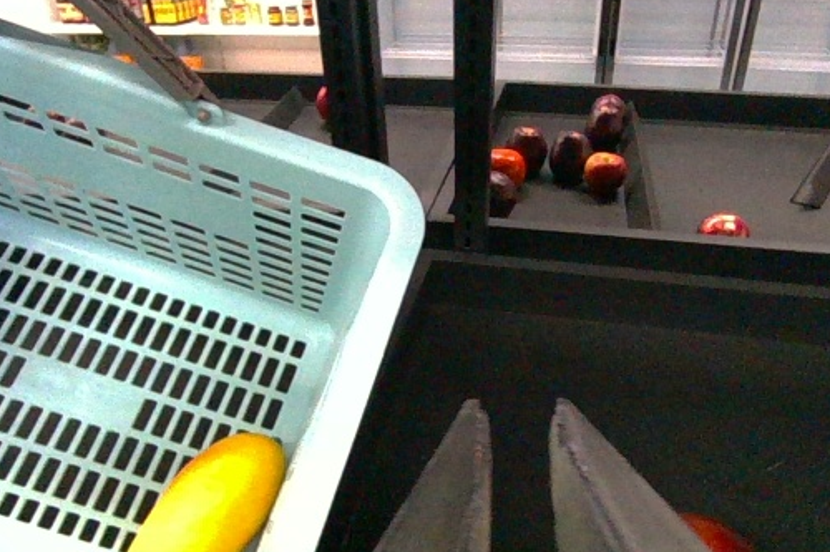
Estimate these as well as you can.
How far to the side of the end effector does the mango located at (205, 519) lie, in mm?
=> 149 mm left
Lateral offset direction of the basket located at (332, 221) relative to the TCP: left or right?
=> left
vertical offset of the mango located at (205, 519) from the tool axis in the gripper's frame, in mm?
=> 244 mm down
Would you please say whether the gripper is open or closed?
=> The gripper is slightly open, with a gap between its two fingertips.
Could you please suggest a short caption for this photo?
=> Gripper reaching over dark produce bins
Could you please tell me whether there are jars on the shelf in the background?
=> Yes, there are jars on a lit shelf at the top left.
